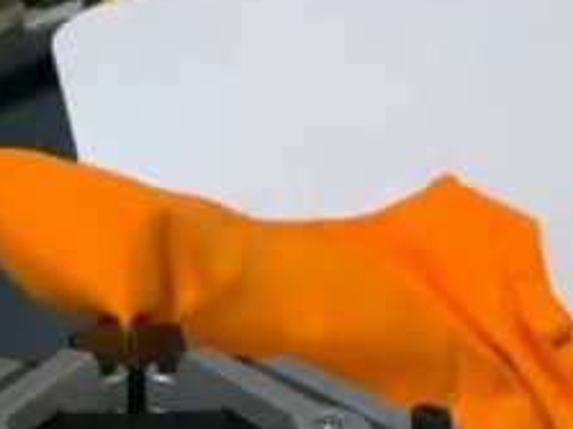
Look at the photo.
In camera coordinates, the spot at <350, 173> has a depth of 45.0 cm.
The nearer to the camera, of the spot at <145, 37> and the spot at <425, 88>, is the spot at <425, 88>.
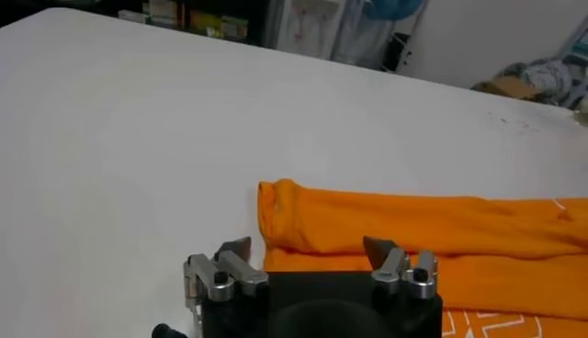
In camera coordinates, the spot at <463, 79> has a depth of 219.6 cm.
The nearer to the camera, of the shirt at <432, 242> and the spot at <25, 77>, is the shirt at <432, 242>.
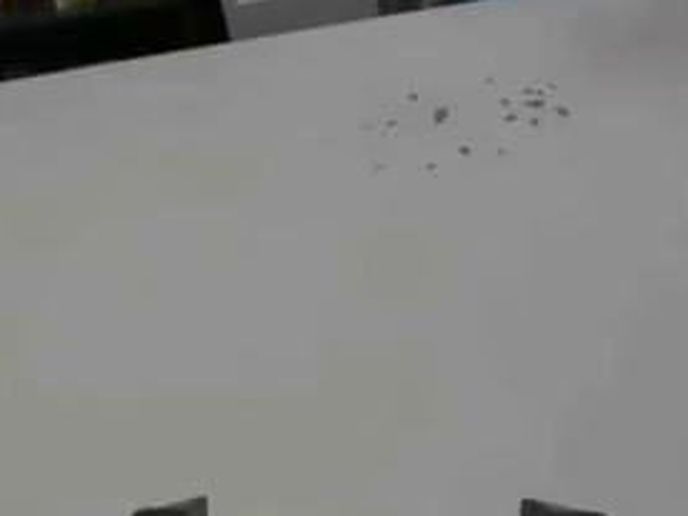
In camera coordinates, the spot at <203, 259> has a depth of 43.5 cm.
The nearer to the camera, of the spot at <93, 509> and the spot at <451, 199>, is the spot at <93, 509>.
